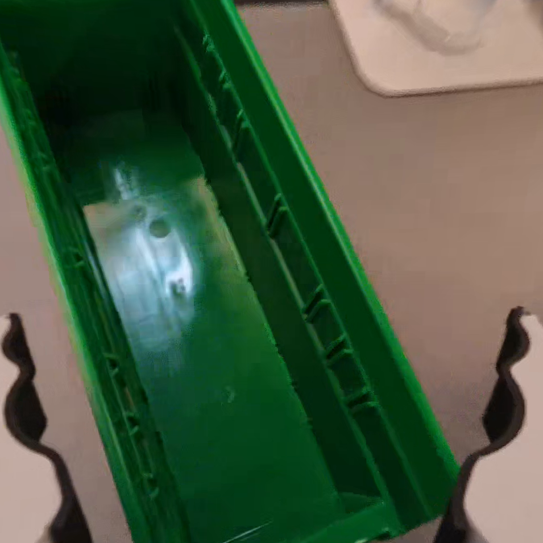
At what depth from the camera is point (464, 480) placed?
0.07 m

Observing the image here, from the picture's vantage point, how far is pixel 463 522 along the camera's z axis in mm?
63

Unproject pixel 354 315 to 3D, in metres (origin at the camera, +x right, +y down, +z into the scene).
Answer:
(0.039, 0.022, 0.212)

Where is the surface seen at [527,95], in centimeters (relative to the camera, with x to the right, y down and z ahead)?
(26.1, -17.1, 50.6)

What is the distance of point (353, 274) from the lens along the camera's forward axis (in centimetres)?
20.6

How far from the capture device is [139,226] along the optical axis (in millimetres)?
323

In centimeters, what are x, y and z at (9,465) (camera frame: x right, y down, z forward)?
(-4.4, 3.3, 7.1)

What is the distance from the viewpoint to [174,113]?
14.51 inches

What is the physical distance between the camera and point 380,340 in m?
0.20

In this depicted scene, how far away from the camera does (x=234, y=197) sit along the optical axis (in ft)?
1.00

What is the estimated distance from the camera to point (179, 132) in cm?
36.3

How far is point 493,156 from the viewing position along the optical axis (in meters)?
0.46
